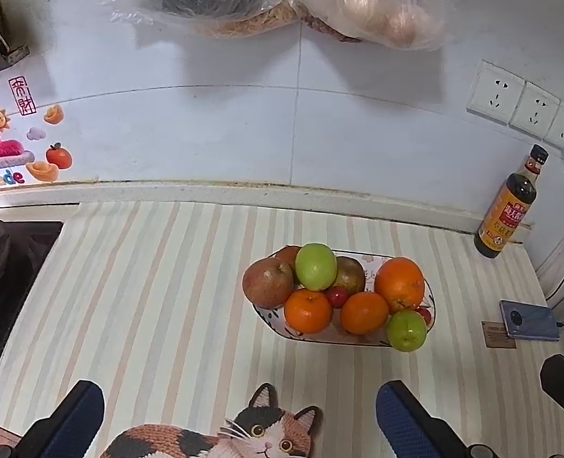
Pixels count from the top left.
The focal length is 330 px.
Prompt: Which sits further from the lens, the cat-shaped mat at x=203, y=454 or the fruit dish at x=344, y=338?
Response: The fruit dish lies farther out.

Prompt: So how far is the green apple at x=316, y=267 from the point at x=296, y=19 (millimeters)?
Response: They're about 317 millimeters apart.

Prompt: Estimate depth: the large orange at x=399, y=284. In millimeters, please.
Response: It's about 426 millimeters away.

Prompt: Say the depth of the green apple at x=316, y=267. In millimeters, please.
Response: It's roughly 415 millimeters from the lens.

Prompt: What's the distance from my viewpoint to the counter at x=149, y=307 (millimeters)?
Response: Estimated at 453 millimeters.

Prompt: In this picture, how far from the camera is the red apple at x=267, y=283 (millimeters)?
Response: The depth is 408 millimeters.

Prompt: need distance the large orange at x=399, y=284 to the fruit dish at x=344, y=338
In millimeters, please.
Response: 105 millimeters

